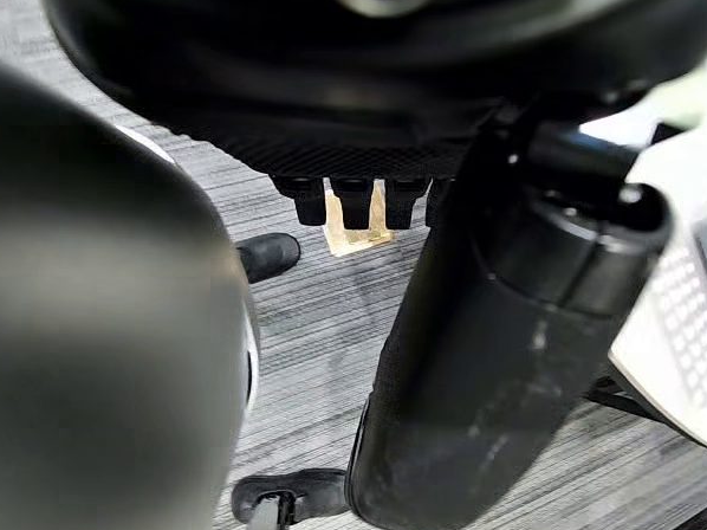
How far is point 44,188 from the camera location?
0.074m

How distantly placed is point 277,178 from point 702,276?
0.352 metres

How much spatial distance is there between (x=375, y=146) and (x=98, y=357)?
6.3cm

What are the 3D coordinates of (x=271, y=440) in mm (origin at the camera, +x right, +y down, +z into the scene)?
(-125, 271, 557)

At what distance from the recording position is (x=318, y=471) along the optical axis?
0.561 m

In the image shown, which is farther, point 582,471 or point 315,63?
point 582,471

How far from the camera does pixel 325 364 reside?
580 millimetres

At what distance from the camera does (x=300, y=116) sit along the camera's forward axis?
0.057 metres

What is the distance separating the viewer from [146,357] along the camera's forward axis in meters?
0.073

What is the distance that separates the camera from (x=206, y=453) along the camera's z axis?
8.2 centimetres

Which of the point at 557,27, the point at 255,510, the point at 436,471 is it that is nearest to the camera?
the point at 557,27

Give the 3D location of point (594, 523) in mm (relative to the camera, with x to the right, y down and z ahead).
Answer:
(452, 486, 629)

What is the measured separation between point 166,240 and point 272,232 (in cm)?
50.6

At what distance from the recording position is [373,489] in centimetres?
7.8

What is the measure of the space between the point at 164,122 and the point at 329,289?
0.533m

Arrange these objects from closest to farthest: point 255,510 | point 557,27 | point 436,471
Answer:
point 557,27 < point 436,471 < point 255,510

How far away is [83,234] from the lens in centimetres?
7.8

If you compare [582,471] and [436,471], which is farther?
[582,471]

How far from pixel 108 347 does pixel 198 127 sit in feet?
0.155

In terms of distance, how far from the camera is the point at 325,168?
0.275 feet

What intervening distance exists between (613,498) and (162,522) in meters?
0.874

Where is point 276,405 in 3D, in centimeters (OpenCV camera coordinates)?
(-11.9, 21.9, 56.4)

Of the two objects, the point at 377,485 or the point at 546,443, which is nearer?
the point at 546,443
